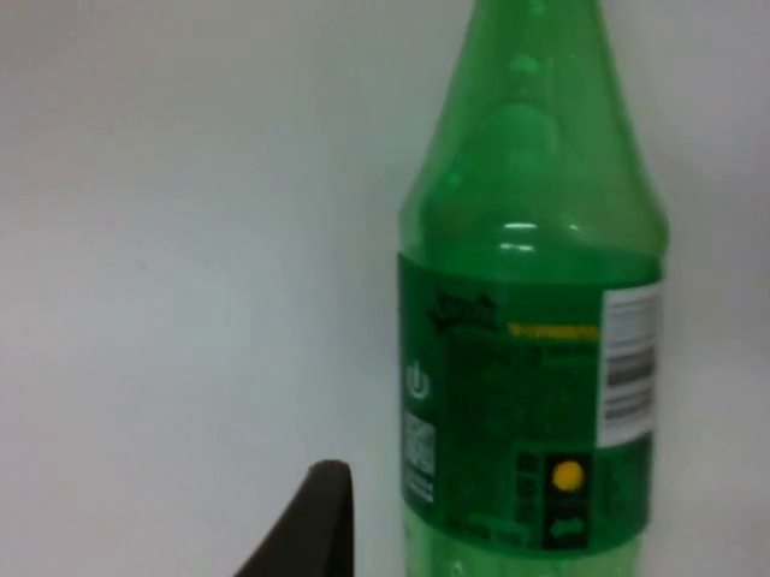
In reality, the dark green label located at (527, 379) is 2.2 inches wide.
